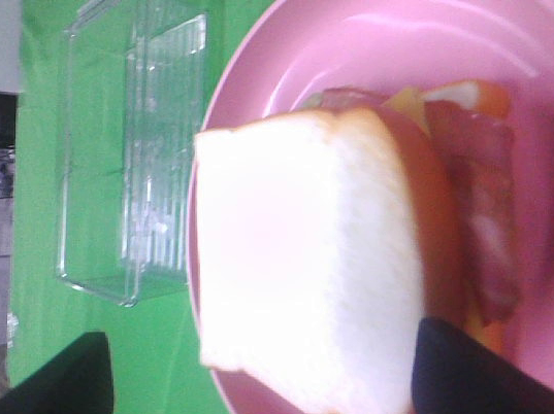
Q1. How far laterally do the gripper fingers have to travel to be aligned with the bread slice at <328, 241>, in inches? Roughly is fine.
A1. It comes to 1 in to the right.

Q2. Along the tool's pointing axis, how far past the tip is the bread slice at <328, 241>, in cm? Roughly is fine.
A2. That'd be 5 cm.

